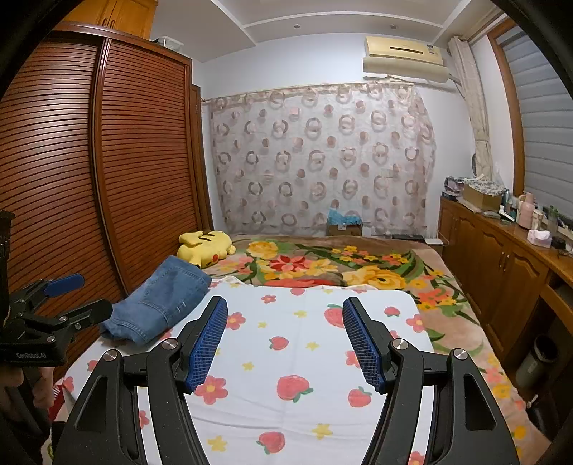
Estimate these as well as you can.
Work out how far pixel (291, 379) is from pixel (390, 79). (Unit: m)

2.28

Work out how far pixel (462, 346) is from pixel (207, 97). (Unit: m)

2.71

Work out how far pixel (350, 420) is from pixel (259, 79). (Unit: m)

2.41

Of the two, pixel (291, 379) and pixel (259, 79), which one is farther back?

pixel (259, 79)

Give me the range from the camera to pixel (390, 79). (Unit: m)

1.46

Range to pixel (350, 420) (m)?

0.21

